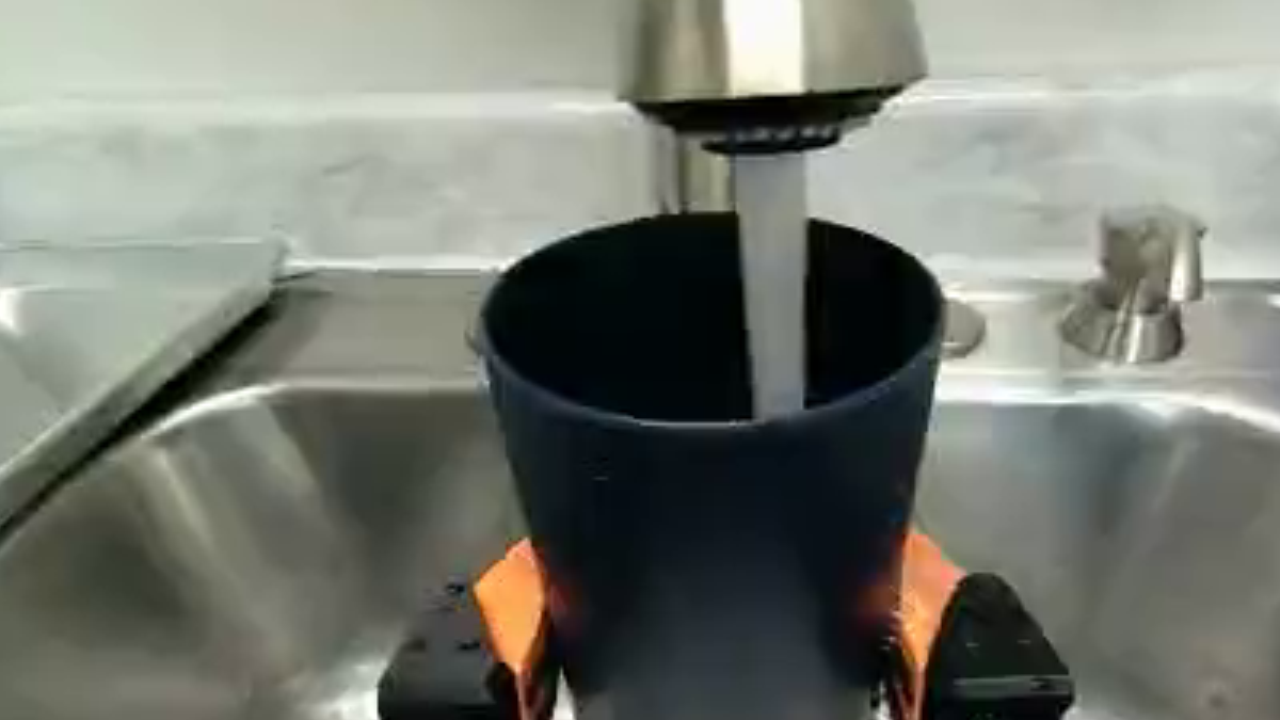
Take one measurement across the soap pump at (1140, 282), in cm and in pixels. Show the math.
True span ≈ 6.9 cm
Opposite edges: (1111, 362), (1168, 209)
Span in pixels = √((1168 − 1111)² + (362 − 209)²) = 163 px
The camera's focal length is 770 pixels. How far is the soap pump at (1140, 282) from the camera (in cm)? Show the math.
Distance = focal length × true span ÷ span in pixels = 770 × 6.9 ÷ 163 = 32.6 cm
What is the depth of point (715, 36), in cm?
11.8
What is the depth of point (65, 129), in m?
0.451
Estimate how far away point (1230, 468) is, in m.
0.323
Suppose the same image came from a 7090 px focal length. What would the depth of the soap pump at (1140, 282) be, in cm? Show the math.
Distance = focal length × true span ÷ span in pixels = 7090 × 6.9 ÷ 163 = 300.1 cm
